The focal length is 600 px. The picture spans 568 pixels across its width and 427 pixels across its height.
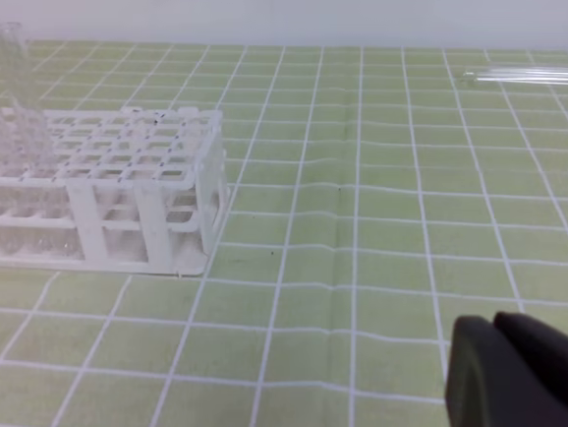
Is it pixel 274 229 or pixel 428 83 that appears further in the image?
pixel 428 83

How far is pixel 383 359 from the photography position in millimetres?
303

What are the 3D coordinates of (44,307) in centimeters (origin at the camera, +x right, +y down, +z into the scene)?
(-13.7, 5.4, 33.7)

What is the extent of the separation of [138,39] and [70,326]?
52.4cm

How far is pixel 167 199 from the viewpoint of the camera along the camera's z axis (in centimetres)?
34.0

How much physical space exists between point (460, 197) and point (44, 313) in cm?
29.0

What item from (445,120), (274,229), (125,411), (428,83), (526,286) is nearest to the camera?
(125,411)

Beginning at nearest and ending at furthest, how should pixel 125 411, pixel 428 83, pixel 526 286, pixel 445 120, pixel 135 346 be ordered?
pixel 125 411
pixel 135 346
pixel 526 286
pixel 445 120
pixel 428 83

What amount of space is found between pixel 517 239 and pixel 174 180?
22.2 cm

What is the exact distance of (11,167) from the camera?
1.153 ft

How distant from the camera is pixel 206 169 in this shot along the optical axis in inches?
13.88

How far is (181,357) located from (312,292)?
3.42 inches

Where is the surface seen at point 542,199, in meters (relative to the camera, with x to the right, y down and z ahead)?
(0.183, -0.010, 0.433)

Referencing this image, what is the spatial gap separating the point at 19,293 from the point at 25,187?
2.48 inches

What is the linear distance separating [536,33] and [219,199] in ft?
1.600

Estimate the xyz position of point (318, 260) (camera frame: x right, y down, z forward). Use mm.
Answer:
(22, 29, 374)

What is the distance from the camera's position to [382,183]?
455 mm

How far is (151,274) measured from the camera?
14.25 inches

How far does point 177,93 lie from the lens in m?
0.606

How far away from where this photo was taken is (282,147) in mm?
508

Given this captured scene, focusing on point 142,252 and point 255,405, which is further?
point 142,252

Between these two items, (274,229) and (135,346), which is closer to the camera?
(135,346)

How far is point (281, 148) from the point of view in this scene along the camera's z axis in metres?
0.506
